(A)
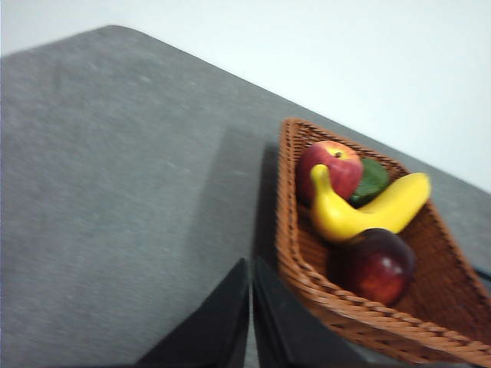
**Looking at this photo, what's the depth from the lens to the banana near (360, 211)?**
0.352 meters

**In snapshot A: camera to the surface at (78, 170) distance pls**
0.297 meters

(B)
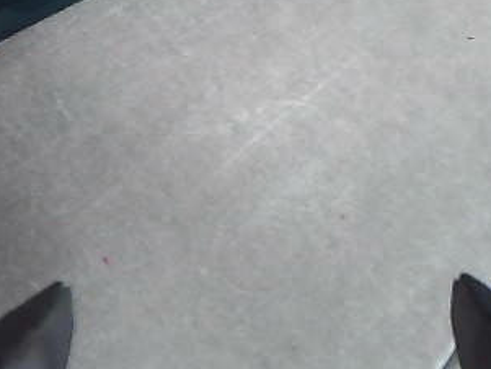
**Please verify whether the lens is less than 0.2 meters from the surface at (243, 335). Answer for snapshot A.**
yes

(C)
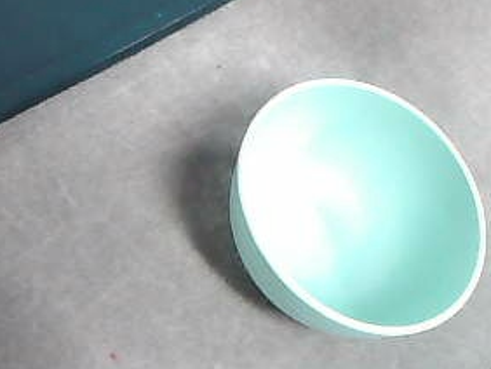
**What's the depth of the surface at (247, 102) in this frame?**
0.408 meters

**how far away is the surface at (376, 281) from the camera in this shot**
0.371 meters

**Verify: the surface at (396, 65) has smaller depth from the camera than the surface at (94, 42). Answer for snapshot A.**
no

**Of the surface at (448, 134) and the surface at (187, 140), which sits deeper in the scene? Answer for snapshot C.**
the surface at (448, 134)

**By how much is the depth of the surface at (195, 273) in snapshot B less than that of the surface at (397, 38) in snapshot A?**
0.299 meters

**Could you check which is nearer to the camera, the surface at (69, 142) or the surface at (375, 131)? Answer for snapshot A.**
the surface at (69, 142)

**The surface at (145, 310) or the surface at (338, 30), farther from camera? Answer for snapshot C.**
the surface at (338, 30)

